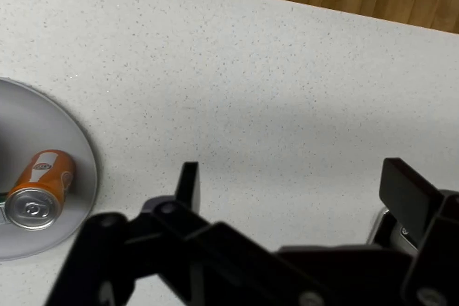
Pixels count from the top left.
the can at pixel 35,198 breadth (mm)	59
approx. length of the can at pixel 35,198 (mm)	107
